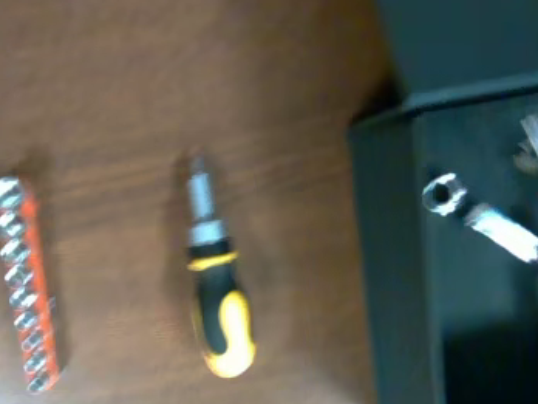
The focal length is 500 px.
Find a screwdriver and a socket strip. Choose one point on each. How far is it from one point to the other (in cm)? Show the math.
Screwdriver: at (223, 316), depth ≈ 26.5 cm
Socket strip: at (13, 202), depth ≈ 26.2 cm
Gap across the image ≈ 12.5 cm
Depth gap = 26.5 - 26.2 = 0.3 cm
Distance = √(gap across the image² + depth gap²) = √(12.5² + 0.3²) = 12.5 cm
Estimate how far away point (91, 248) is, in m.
0.287
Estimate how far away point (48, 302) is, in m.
0.287
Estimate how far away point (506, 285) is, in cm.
29.4
